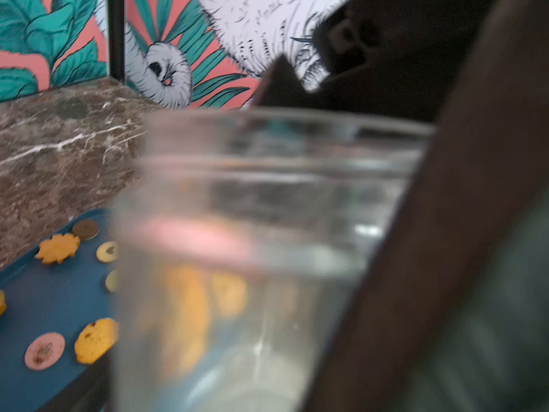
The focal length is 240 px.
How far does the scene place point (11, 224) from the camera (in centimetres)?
30.6

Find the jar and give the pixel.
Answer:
[260, 213]

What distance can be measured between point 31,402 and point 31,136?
41.0 cm

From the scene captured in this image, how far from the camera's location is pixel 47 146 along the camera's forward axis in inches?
16.01

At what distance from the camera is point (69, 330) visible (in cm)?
26.0

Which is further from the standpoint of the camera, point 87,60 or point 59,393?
point 87,60

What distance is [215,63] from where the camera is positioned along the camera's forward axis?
1.955 feet

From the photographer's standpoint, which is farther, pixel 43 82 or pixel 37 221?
pixel 43 82

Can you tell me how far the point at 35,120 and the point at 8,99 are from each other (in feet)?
0.40

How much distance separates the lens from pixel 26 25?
44.4cm

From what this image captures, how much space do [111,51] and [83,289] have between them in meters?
0.65

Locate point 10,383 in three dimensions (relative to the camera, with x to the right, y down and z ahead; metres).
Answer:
(-0.253, 0.159, 0.218)

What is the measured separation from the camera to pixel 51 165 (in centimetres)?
38.6

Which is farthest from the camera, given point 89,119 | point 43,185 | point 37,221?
point 89,119

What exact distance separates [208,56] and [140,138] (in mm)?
266

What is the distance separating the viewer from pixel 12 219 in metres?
0.31

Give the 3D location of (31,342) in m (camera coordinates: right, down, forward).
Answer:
(-0.257, 0.135, 0.241)

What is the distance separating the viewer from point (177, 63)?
62.4cm
